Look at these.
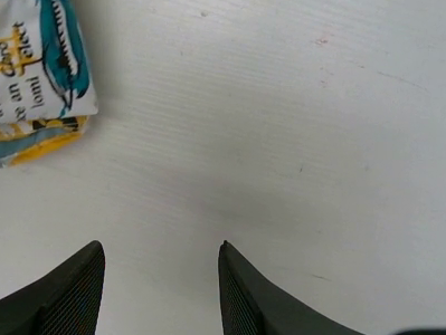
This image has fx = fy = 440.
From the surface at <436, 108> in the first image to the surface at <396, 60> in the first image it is 3.5 cm.
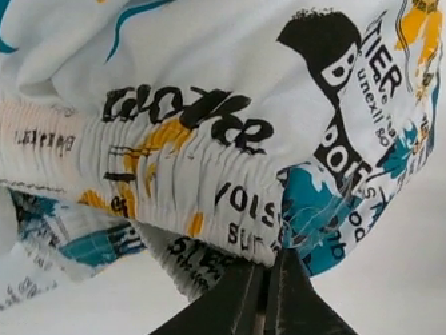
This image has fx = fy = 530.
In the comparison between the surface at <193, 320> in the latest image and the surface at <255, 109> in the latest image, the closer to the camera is the surface at <193, 320> in the latest image.
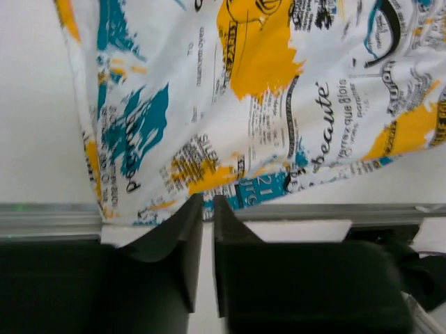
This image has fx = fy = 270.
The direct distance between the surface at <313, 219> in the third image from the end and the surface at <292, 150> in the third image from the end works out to 4.8 cm.
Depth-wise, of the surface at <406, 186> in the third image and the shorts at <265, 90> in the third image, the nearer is the shorts at <265, 90> in the third image.
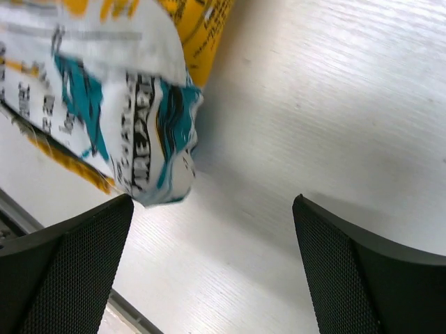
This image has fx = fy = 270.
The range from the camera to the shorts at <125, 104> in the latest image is 10.7 cm.
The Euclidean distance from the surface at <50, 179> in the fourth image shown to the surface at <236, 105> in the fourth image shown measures 27.5 cm.
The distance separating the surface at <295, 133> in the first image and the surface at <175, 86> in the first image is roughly 7.5 cm.
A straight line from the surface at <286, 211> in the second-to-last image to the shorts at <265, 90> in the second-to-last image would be 20.2 cm long.
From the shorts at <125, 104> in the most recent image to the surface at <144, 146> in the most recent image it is 1.8 cm.
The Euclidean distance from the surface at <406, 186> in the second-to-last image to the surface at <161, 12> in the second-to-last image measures 49.1 cm.
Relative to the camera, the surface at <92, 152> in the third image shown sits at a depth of 26.6 cm.
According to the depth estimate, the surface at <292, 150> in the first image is 26.6 cm from the camera.
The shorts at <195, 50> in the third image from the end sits 14.0 cm from the camera.
